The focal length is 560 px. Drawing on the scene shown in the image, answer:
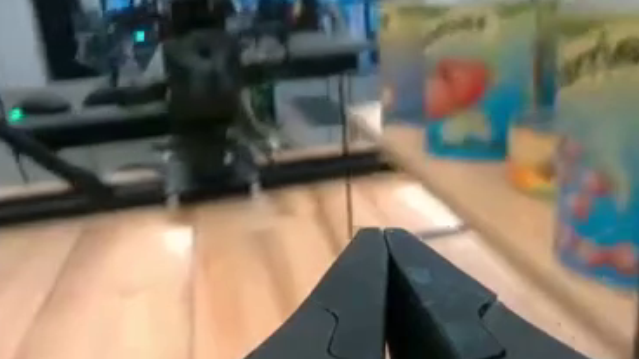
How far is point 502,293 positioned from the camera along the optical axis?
480 millimetres

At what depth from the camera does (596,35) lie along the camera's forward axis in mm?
179

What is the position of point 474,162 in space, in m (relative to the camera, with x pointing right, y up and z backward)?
(0.096, 0.011, -0.346)

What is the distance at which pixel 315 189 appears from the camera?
75.3 centimetres

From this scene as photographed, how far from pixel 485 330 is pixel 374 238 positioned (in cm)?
3.6

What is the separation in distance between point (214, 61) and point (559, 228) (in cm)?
41.0

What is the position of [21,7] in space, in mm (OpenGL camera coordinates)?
(-1934, 1119, -3669)

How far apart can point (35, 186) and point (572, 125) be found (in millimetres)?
779

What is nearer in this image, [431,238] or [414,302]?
[414,302]

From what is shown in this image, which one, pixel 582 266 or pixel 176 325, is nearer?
pixel 582 266

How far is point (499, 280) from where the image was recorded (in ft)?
1.643

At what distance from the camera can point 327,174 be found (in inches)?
30.92

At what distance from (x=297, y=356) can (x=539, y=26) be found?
0.334 m

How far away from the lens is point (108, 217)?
0.722 meters

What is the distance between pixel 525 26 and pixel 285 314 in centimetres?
29.1

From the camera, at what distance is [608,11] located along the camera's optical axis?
17.4 centimetres

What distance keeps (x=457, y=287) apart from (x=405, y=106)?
36.9cm

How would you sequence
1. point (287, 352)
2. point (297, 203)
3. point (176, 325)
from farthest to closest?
point (297, 203) > point (176, 325) > point (287, 352)

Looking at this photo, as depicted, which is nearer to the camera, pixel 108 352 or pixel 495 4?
pixel 495 4

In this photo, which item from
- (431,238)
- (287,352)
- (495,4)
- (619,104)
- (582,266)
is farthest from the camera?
(431,238)

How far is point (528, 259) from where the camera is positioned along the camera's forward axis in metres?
0.229

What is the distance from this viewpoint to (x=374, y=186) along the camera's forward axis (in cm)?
74.9

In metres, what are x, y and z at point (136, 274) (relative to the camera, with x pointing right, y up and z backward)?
(-0.179, -0.093, -0.565)
